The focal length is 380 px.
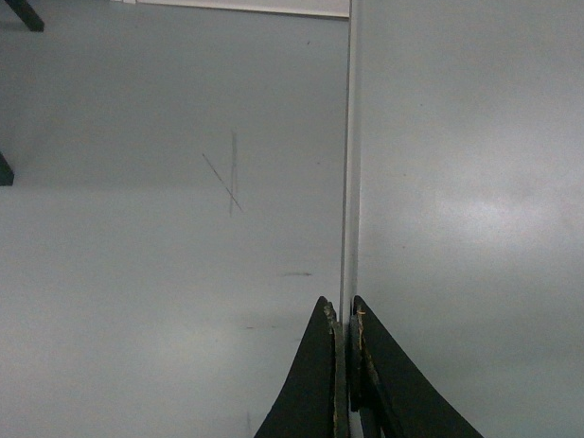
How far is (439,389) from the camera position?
10.2cm

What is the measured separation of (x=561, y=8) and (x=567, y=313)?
0.12m

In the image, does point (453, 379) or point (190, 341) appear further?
point (190, 341)

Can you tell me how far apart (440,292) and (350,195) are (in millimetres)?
40

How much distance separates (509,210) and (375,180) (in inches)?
1.74

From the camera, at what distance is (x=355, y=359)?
0.09 metres

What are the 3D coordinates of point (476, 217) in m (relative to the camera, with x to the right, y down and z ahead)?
(0.057, -0.001, 0.116)

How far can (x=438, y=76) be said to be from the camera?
12.8 centimetres

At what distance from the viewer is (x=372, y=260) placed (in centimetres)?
11.2

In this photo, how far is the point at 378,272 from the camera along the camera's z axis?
0.11 m

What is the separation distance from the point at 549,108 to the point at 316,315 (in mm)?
112

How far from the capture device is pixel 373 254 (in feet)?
0.37

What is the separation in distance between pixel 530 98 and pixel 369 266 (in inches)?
3.31

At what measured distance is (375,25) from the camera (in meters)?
0.13

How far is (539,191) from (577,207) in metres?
0.01

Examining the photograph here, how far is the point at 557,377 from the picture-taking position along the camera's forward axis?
10.8cm

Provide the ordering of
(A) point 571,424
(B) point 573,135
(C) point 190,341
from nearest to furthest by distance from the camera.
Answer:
(A) point 571,424, (B) point 573,135, (C) point 190,341

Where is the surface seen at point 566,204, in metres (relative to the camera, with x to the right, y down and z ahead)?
(0.090, -0.005, 0.121)

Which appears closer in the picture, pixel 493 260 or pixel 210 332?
pixel 493 260

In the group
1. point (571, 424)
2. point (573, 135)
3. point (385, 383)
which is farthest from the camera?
point (573, 135)

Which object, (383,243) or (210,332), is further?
(210,332)

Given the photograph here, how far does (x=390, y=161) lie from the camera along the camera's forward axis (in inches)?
4.63

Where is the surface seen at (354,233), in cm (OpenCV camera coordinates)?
(1.9, 0.4, 11.5)
